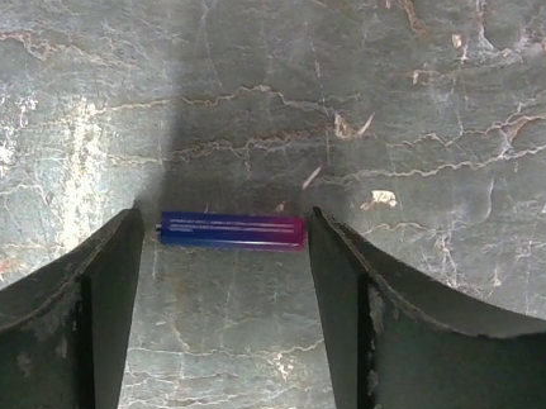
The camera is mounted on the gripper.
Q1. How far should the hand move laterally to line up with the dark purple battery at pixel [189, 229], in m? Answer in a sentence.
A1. To be in line with the dark purple battery, the fingertips should slide 0.010 m to the left.

